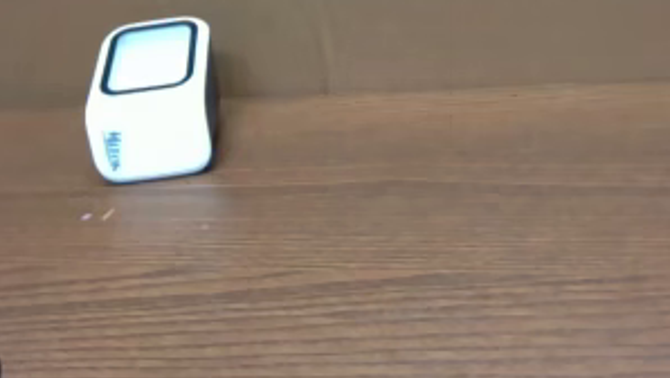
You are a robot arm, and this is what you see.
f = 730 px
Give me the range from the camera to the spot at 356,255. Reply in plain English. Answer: The camera is separated from the spot at 356,255 by 43.7 centimeters.
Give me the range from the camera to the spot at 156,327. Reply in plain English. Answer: The camera is separated from the spot at 156,327 by 40.6 centimeters.
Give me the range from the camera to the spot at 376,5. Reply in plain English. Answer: The camera is separated from the spot at 376,5 by 60.2 centimeters.
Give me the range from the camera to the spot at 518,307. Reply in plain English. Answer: The camera is separated from the spot at 518,307 by 37.9 centimeters.
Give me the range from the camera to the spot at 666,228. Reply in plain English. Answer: The camera is separated from the spot at 666,228 by 41.6 centimeters.
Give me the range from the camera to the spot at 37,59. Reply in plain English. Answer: The camera is separated from the spot at 37,59 by 71.4 centimeters.
